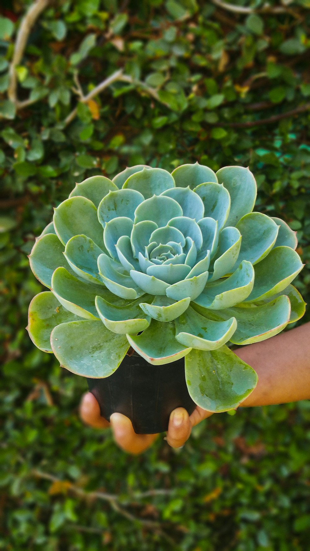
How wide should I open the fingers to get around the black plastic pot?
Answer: 8.5 cm
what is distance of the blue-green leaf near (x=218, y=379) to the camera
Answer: 49.0 cm
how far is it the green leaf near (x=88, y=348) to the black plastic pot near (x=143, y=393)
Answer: 7.3 cm
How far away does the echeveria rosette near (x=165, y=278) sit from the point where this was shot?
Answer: 47.9 cm
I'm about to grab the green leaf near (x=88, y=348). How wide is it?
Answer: 5.8 cm
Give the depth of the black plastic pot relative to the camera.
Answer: 52.8 cm
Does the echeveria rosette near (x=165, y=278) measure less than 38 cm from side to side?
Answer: Yes
